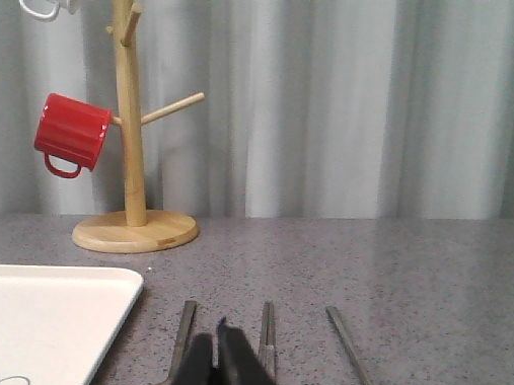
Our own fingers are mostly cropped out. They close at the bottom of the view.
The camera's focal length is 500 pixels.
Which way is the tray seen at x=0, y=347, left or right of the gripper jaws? Left, judging by the image.
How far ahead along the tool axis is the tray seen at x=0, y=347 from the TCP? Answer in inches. Roughly 7.9 inches ahead of the tips.
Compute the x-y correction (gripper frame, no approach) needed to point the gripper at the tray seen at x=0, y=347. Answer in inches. It's 5.9 inches left and 5.0 inches down in the gripper's frame.
